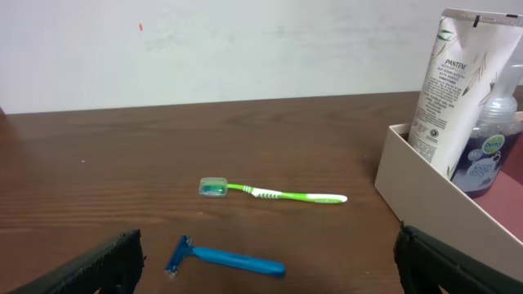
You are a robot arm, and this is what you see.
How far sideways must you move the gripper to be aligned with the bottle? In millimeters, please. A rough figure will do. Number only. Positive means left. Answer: -241
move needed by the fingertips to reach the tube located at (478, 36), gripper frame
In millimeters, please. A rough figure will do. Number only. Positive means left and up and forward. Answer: -173, 60, 159
